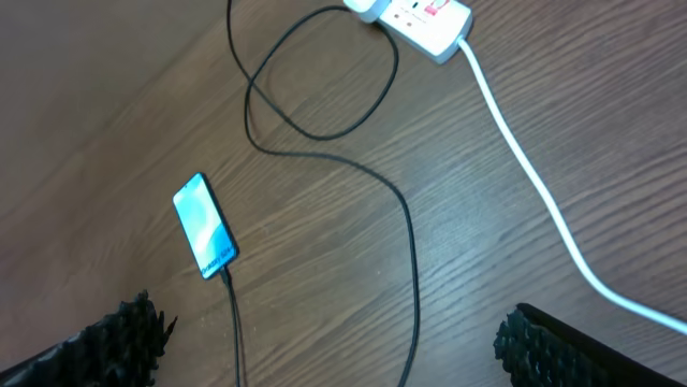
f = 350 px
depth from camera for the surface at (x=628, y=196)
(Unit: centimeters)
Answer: roughly 31.9 cm
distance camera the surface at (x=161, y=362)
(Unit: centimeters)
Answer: roughly 53.7 cm
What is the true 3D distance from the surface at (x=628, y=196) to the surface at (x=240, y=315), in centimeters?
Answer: roughly 47.1 cm
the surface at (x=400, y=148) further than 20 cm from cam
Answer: yes
